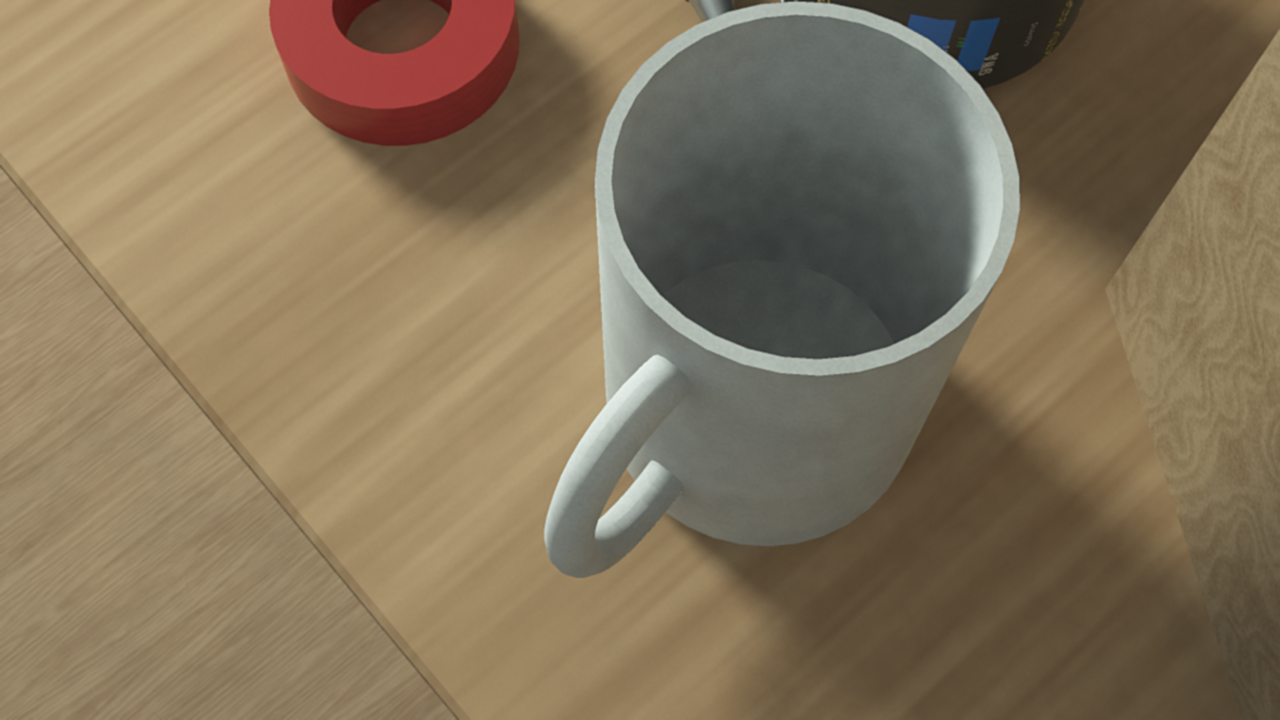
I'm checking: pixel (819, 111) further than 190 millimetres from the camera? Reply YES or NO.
YES
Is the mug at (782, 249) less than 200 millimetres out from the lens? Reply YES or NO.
NO
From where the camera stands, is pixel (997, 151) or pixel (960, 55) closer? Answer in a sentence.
Between pixel (960, 55) and pixel (997, 151), the nearer to the camera turns out to be pixel (997, 151).
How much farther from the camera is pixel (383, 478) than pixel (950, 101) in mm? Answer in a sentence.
Pixel (383, 478) sits deeper in the scene than pixel (950, 101), by 80 millimetres.
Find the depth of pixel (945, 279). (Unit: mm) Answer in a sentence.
Pixel (945, 279) appears at a camera distance of 328 millimetres.
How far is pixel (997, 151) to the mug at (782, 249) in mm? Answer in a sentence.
The mug at (782, 249) lies at a distance from pixel (997, 151) of about 109 millimetres.
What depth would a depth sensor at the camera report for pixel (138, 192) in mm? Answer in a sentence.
The z-distance from the camera to pixel (138, 192) is 403 millimetres.
